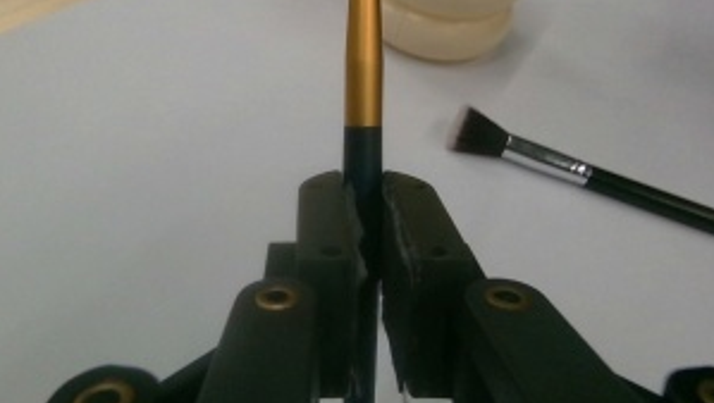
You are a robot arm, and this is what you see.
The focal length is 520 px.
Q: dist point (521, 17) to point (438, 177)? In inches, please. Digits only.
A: 7.5
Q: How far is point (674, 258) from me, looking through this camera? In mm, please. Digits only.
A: 268
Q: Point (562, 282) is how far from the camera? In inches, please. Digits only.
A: 9.8
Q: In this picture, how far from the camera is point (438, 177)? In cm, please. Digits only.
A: 27.8
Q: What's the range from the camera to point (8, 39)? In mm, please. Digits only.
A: 299
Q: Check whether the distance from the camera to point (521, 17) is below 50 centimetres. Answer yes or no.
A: Yes
